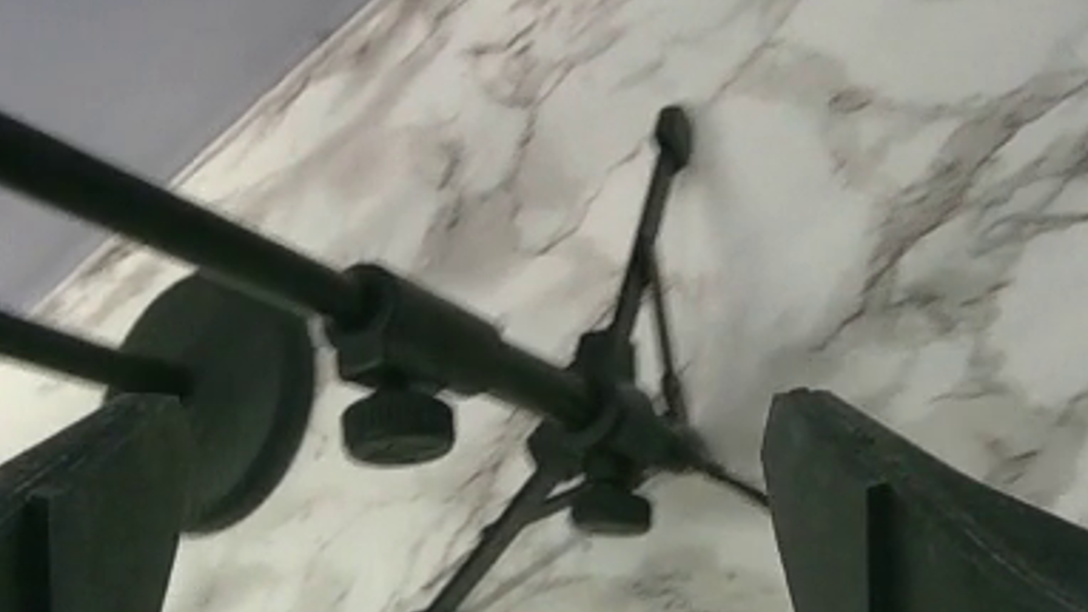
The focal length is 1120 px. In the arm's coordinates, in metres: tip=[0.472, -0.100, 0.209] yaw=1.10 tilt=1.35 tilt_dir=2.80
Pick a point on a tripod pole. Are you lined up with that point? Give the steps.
Tripod pole: pixel (143, 214)
Where the gripper would land, going straight down: (885, 605)
Error right in the picture ≈ -0.046 m
Error up in the picture ≈ 0.035 m
Picture right, in the arm's axes = (cos(yaw), sin(yaw)) = (cos(1.10), sin(1.10)) = (0.454, 0.891)
Picture up, in the arm's axes = (-sin(yaw), cos(yaw)) = (-0.891, 0.454)
Move = error right * picture right + error up * picture up = -0.046 * (0.454, 0.891) + 0.035 * (-0.891, 0.454) = (-0.052, -0.025) m
Goal = tip + move = (0.472, -0.100) + (-0.052, -0.025) = (0.420, -0.125) m
Length of the move = sqrt((-0.052)^2 + (-0.025)^2) = 0.058 m
Lined up (within 0.02 m)? 0.058 >= 0.02, so no
